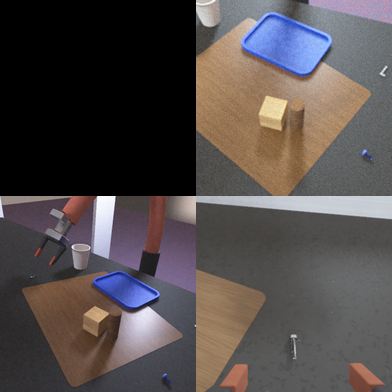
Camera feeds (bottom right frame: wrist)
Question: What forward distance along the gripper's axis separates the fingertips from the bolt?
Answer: 2.7 in

